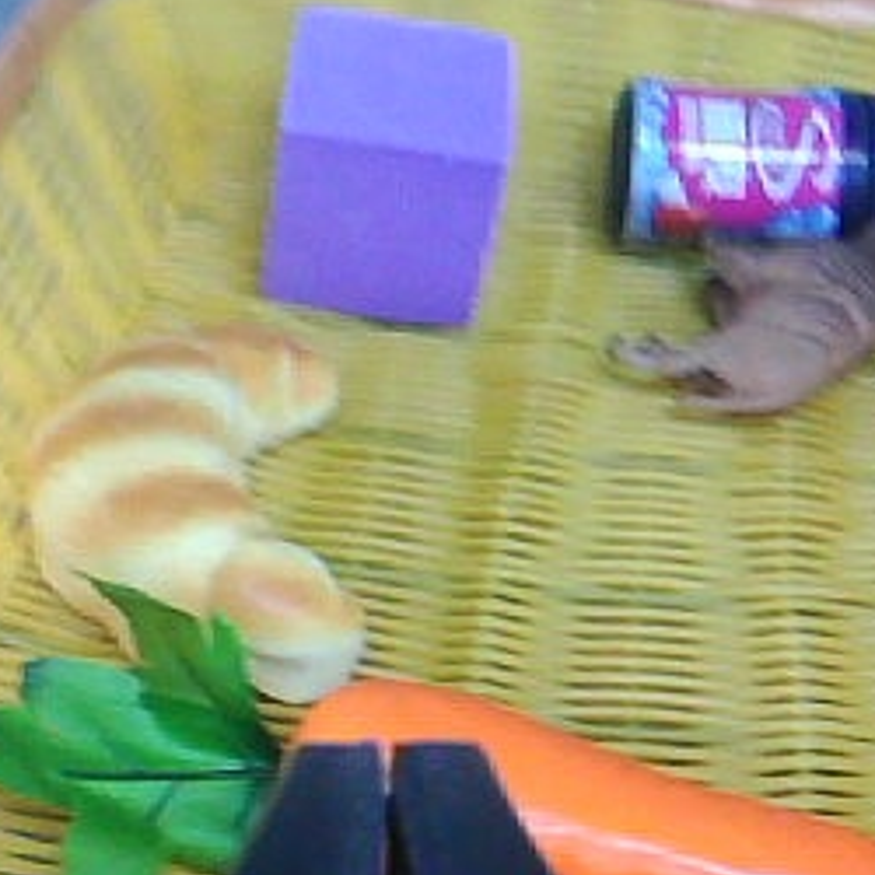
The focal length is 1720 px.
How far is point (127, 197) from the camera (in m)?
0.483
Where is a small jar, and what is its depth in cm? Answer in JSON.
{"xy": [712, 159], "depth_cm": 48.3}
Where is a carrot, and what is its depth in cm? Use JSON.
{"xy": [687, 873], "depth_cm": 30.9}
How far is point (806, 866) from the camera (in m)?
0.312
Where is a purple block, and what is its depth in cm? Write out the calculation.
Position in the image: (400, 106)
Opposite edges: (370, 317), (412, 23)
Size in the image = √((412 − 370)² + (317 − 23)²) = 297 px
Actual size ≈ 8.2 cm
Depth = focal length × actual size / size in the image = 1720 × 8.2 / 297 = 47.5 cm
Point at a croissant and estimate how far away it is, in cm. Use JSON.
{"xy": [134, 474], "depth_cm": 36.5}
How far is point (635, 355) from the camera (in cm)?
45.3
